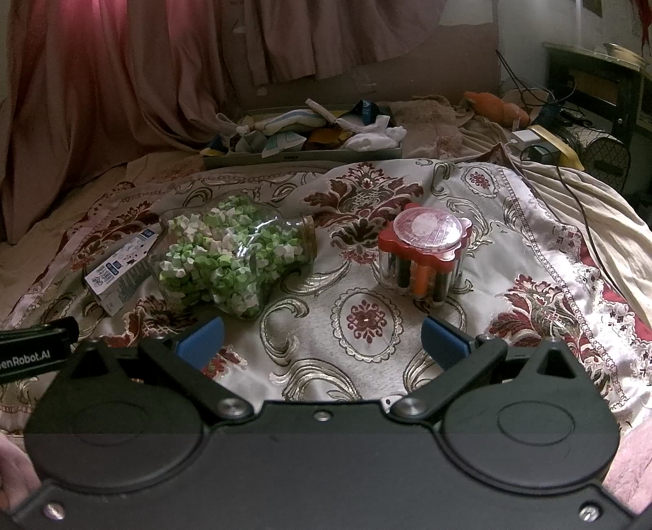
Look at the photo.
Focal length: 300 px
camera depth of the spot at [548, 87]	60.9 cm
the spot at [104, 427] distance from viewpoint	4.8 cm
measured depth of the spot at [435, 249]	28.6 cm
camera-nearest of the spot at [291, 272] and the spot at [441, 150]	the spot at [291, 272]
